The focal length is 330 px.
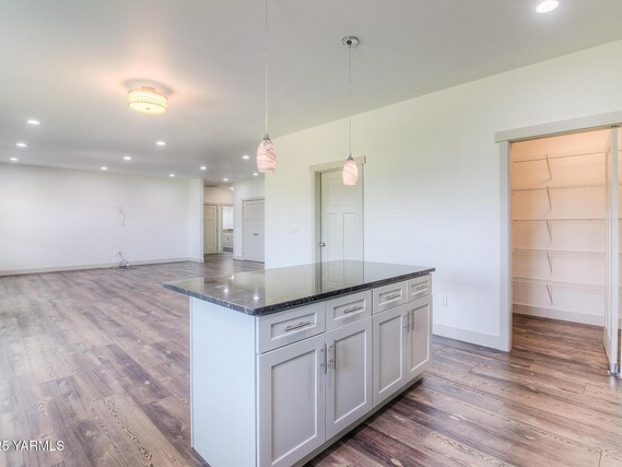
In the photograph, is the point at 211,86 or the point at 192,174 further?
the point at 192,174

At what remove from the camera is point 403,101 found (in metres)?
3.94

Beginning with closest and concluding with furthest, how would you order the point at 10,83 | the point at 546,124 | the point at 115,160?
the point at 546,124, the point at 10,83, the point at 115,160

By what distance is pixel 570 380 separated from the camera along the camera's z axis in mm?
2613

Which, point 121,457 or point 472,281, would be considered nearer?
point 121,457

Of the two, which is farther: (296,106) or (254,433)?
(296,106)

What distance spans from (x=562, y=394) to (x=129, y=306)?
5.29 m

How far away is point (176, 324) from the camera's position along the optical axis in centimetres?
417

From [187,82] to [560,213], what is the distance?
475 cm

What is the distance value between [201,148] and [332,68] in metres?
4.06

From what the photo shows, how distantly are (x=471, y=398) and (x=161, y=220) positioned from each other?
997cm

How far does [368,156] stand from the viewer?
4.31 m

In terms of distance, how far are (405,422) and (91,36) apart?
11.9 feet

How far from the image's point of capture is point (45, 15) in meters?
2.38

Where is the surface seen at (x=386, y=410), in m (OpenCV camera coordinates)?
(0.52, 1.21, 2.25)

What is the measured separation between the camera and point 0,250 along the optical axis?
7.98 meters

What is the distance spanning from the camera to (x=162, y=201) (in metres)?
10.3

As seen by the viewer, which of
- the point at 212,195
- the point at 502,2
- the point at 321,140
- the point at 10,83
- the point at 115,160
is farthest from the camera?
the point at 212,195

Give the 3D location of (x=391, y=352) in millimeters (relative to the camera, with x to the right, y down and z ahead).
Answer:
(548, 805, 2231)

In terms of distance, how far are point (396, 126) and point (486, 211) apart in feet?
4.93

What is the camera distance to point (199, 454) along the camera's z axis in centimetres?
182

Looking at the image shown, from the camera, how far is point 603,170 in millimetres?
3865

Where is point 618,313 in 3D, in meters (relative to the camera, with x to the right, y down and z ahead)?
(2.59, 0.67, 2.74)
